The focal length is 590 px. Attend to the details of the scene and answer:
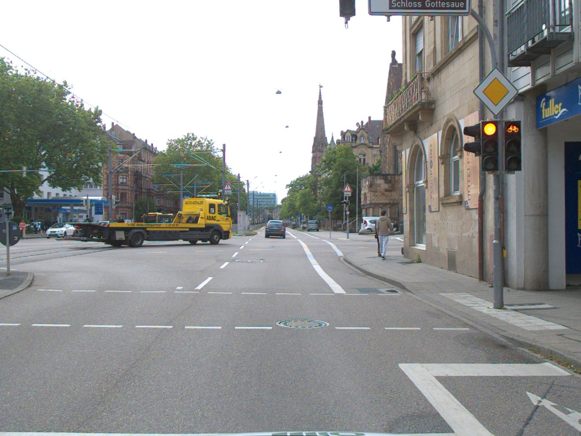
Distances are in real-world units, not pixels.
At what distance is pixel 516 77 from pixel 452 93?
3417 mm

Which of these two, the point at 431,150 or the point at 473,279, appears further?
the point at 431,150

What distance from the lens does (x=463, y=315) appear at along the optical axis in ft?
30.5

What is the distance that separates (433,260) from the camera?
18.2 metres

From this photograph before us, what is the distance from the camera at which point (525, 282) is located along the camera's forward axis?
40.5 feet

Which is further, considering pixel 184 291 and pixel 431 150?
pixel 431 150

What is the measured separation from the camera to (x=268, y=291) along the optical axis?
12.3m

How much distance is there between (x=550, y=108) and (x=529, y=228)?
2357 millimetres

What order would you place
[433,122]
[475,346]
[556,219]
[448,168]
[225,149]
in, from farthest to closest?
[225,149] > [433,122] > [448,168] > [556,219] > [475,346]

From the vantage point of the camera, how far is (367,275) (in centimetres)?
1743

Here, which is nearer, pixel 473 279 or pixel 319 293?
pixel 319 293

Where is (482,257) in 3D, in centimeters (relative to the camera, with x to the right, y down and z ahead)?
(444, 87, 1356)

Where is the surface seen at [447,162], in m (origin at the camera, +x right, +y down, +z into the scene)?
(4.48, -1.51, 16.78)

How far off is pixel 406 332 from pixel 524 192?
19.6 feet

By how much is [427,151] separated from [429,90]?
5.92 ft

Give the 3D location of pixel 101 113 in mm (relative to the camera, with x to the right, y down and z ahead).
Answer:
(-25732, -13570, 79451)

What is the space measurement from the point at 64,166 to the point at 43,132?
20.6ft

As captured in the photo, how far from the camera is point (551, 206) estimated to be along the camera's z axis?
12.3m

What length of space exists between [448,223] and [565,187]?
4.48 m

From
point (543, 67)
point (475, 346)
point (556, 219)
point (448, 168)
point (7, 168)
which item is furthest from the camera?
point (7, 168)

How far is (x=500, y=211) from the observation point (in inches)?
498

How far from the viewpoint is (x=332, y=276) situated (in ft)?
54.3

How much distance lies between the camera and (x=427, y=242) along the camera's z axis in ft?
61.3
